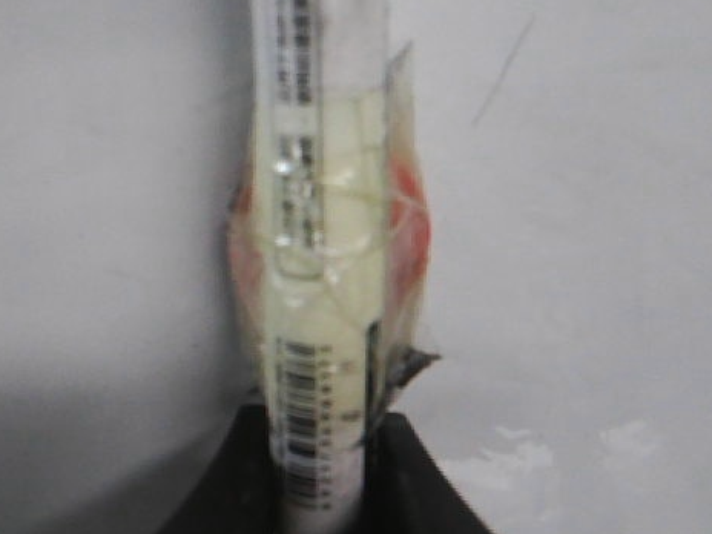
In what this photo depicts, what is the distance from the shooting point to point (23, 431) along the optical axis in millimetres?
116

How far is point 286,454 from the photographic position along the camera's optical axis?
96mm

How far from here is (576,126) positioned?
11.5 cm

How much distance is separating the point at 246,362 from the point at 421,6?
0.059 meters

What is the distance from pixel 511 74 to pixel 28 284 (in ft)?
0.246

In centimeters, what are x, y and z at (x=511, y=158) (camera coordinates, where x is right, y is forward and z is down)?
(2.3, 11.4, -1.6)

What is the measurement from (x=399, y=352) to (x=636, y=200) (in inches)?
1.89

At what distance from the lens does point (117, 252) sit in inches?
4.22

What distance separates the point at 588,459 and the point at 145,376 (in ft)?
0.271

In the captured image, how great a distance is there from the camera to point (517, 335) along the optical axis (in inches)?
5.07

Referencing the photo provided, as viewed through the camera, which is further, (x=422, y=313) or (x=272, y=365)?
(x=422, y=313)

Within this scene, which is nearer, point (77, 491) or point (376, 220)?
point (376, 220)

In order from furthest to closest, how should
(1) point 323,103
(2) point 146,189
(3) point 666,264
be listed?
(3) point 666,264 > (2) point 146,189 > (1) point 323,103

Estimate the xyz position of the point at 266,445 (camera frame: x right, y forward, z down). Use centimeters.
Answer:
(-1.2, 9.9, 2.3)

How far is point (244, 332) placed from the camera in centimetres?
10.7

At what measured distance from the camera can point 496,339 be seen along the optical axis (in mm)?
128

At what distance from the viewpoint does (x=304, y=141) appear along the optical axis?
8.0 centimetres

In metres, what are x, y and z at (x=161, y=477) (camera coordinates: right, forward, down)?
(-0.032, 0.125, 0.035)

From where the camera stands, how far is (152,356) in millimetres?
116

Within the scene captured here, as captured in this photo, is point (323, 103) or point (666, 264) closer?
point (323, 103)

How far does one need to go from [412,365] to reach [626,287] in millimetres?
40

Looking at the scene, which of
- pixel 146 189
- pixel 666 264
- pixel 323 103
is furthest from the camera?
pixel 666 264
